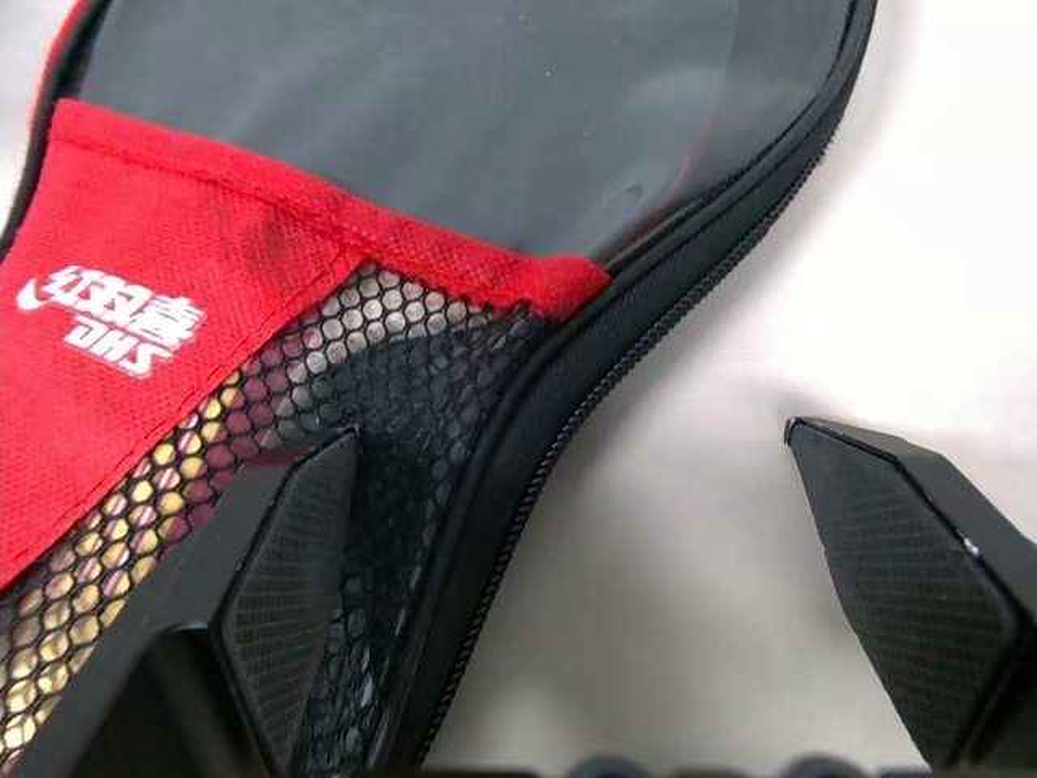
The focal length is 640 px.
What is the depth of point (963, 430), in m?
0.11
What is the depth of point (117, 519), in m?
0.10
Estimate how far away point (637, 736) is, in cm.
10.2
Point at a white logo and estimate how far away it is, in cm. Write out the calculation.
Location: (132, 324)
Edge pixels: (87, 351), (122, 280)
Apparent size = √((122 − 87)² + (351 − 280)²) = 79 px
True size ≈ 1.5 cm
Distance from the camera = focal length × true size / apparent size = 640 × 1.5 / 79 = 12.2 cm
